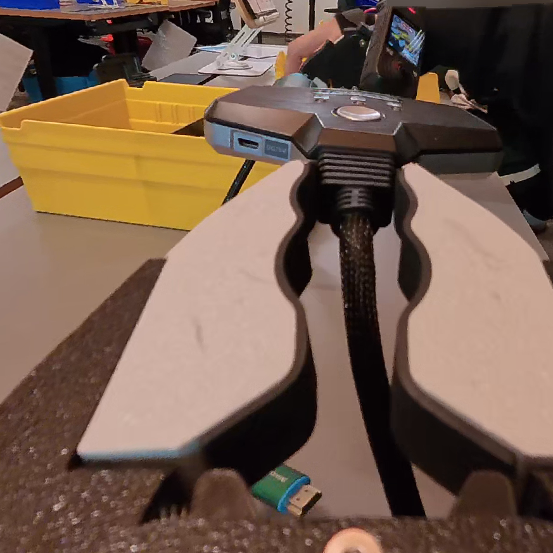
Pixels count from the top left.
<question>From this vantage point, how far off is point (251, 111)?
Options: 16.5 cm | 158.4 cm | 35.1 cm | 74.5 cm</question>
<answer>16.5 cm</answer>
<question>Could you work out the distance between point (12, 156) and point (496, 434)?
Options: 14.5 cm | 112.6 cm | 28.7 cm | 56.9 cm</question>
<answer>56.9 cm</answer>
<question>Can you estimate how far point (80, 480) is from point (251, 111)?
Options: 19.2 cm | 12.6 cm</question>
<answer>12.6 cm</answer>
